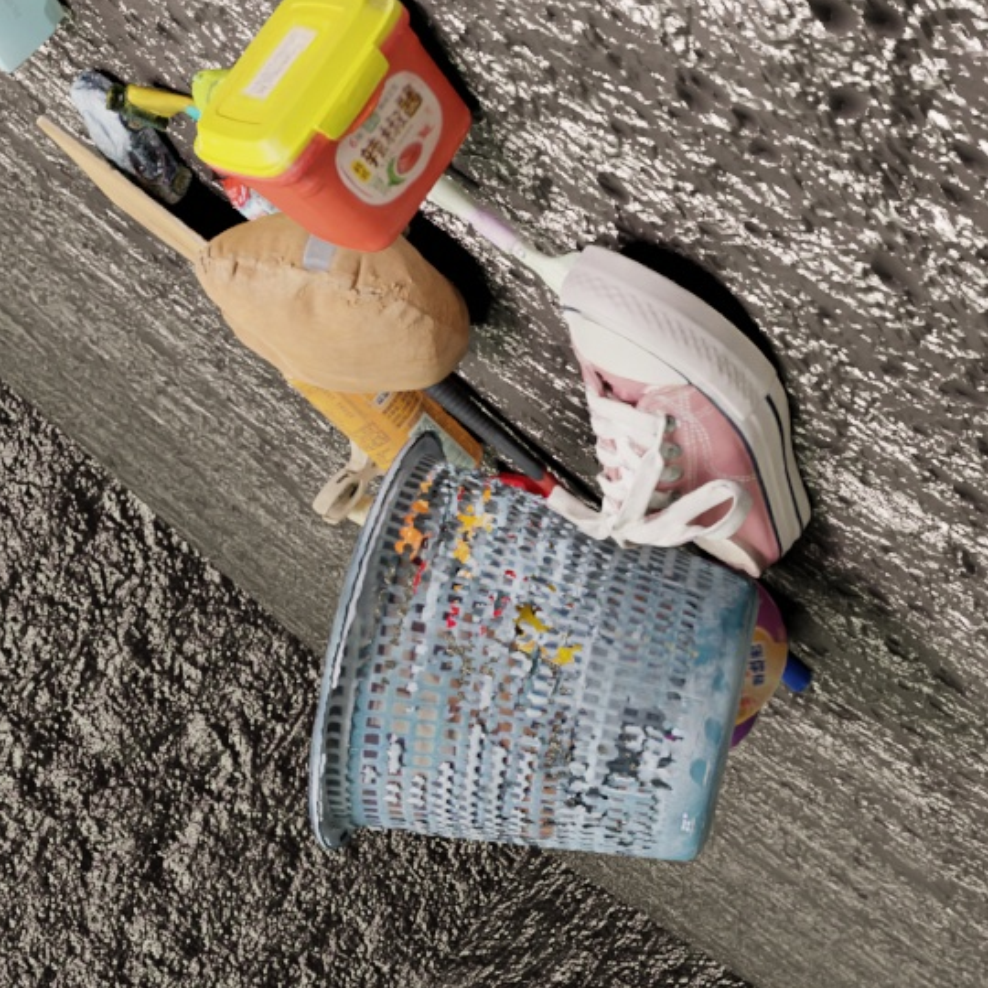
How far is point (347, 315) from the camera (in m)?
0.877
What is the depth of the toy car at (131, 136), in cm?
103.0
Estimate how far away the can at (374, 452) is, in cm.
111.3
